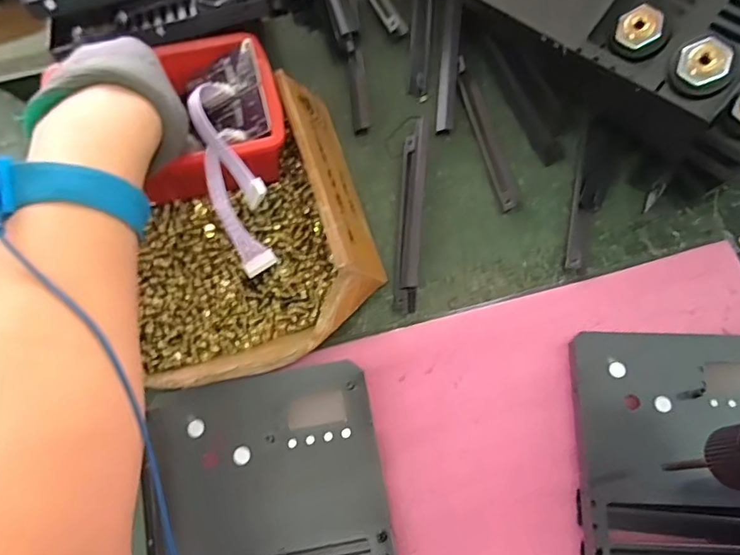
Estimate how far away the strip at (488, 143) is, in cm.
41.6
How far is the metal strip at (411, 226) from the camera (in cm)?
39.8
